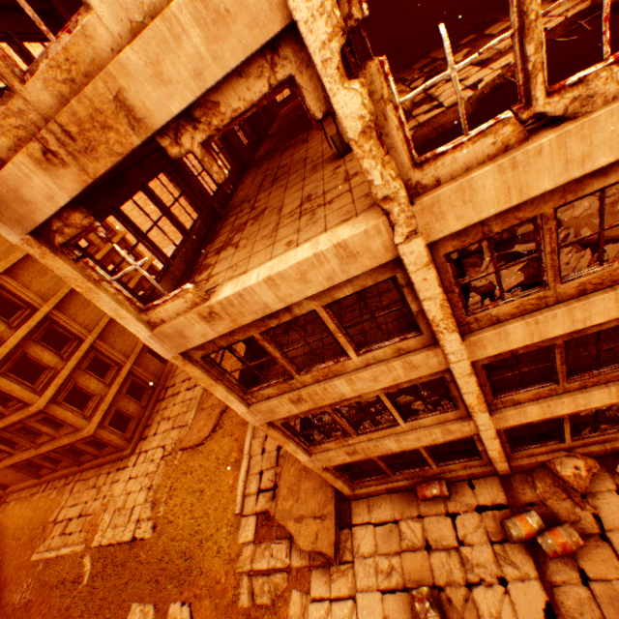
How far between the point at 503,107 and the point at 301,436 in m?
13.8

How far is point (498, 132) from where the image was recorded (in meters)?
3.68

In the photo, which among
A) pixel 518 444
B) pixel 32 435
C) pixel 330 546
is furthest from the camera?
pixel 32 435

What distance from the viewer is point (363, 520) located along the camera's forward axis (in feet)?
34.5

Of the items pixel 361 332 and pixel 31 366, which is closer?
pixel 361 332

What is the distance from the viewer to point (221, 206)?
1016cm

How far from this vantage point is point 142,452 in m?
20.2

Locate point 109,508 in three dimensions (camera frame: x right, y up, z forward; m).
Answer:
(-11.71, -11.65, 18.14)

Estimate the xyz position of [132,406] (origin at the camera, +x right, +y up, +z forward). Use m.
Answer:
(-12.66, -6.93, 22.08)

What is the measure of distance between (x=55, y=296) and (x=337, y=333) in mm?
21985

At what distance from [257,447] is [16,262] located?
18691 mm

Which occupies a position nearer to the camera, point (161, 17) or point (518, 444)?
point (161, 17)

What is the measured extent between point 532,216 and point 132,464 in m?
24.0

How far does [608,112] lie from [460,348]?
3.81 meters

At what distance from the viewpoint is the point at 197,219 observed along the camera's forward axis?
347 inches

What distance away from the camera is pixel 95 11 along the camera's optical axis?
306cm

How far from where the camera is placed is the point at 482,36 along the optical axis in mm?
8742

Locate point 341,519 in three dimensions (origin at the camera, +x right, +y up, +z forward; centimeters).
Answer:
(115, -745, 1096)

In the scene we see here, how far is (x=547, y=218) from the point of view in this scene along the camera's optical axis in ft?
14.3

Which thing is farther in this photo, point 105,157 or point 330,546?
point 330,546

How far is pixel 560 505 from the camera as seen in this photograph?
8352mm

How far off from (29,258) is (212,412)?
50.4 feet

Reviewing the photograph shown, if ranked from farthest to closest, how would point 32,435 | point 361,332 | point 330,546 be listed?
point 32,435 → point 330,546 → point 361,332
